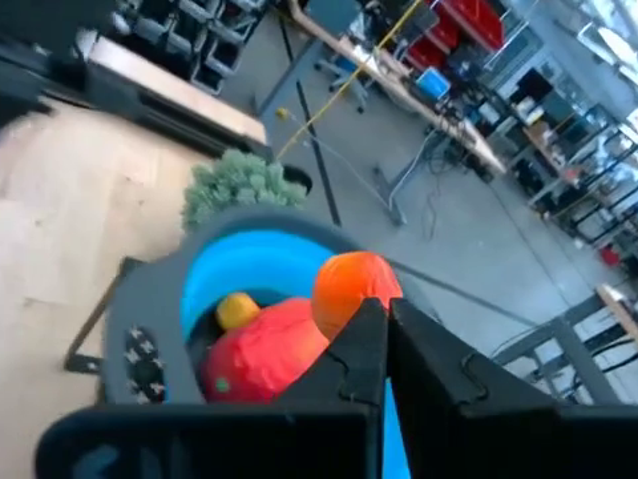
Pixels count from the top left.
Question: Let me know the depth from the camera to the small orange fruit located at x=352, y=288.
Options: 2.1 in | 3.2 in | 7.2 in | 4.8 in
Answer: 4.8 in

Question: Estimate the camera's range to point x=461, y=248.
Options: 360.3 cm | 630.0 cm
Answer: 360.3 cm

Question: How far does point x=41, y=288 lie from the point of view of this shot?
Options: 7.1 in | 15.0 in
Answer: 15.0 in

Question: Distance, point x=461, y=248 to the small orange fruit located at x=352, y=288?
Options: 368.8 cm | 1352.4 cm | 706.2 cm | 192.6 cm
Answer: 368.8 cm

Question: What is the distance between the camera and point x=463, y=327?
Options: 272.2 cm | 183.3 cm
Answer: 272.2 cm

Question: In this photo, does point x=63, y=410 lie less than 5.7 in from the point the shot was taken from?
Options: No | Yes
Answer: No

